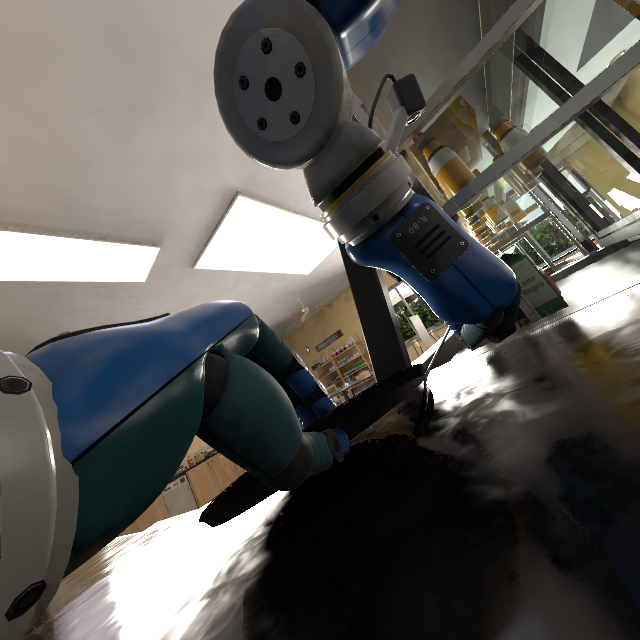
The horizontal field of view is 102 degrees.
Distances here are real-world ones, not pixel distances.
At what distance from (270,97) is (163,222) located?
2.993 meters

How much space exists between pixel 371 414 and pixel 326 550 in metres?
0.090

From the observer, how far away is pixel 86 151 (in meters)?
1.755

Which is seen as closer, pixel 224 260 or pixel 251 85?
pixel 251 85

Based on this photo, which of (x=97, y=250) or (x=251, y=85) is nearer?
(x=251, y=85)

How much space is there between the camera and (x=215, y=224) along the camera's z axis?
9.525ft

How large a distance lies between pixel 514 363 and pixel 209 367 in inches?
12.11

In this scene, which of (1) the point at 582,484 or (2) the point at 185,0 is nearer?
(1) the point at 582,484

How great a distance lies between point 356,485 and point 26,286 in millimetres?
3604

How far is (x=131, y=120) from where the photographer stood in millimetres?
1731

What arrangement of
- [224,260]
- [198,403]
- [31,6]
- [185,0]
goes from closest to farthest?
[198,403] → [31,6] → [185,0] → [224,260]

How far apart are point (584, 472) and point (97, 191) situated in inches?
112.97

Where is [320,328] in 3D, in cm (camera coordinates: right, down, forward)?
(1.6, 27.8, 832.6)

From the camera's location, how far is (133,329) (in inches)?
2.67

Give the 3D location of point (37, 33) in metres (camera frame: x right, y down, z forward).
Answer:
(-1.399, -1.419, 1.260)

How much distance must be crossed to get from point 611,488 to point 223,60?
238 millimetres

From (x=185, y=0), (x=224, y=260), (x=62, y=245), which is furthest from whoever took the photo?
(x=224, y=260)

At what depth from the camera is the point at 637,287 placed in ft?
0.946

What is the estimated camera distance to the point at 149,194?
2230 mm

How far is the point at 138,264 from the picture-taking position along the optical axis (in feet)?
9.143

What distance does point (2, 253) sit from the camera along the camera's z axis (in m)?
2.007

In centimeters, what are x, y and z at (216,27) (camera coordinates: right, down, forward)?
(-63.0, -178.0, 154.8)

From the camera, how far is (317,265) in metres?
5.088
